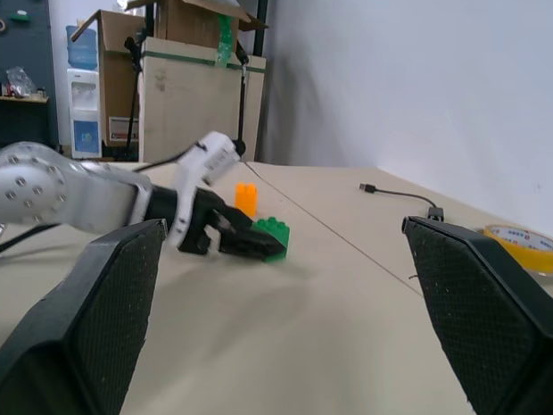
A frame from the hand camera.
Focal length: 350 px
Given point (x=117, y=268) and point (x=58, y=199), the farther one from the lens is point (x=58, y=199).
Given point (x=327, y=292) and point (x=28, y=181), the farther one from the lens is point (x=327, y=292).
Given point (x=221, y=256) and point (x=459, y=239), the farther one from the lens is point (x=221, y=256).
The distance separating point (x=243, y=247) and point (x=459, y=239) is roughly 31.5 cm.
